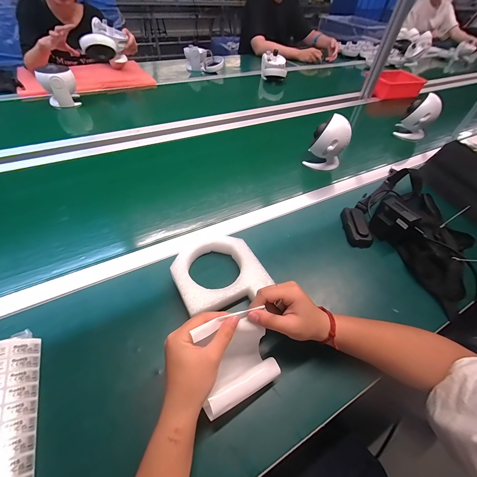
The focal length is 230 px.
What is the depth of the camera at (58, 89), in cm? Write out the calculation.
Opposite edges: (49, 64), (65, 108)
Actual span ≈ 17.0 cm
Apparent span = √((65 − 49)² + (108 − 64)²) = 47 px
Depth = focal length × actual span / apparent span = 230 × 17.0 / 47 = 83.2 cm
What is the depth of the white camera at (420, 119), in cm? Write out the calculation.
Opposite edges: (437, 94), (403, 139)
Actual span ≈ 21.7 cm
Apparent span = √((437 − 403)² + (139 − 94)²) = 56 px
Depth = focal length × actual span / apparent span = 230 × 21.7 / 56 = 89.1 cm
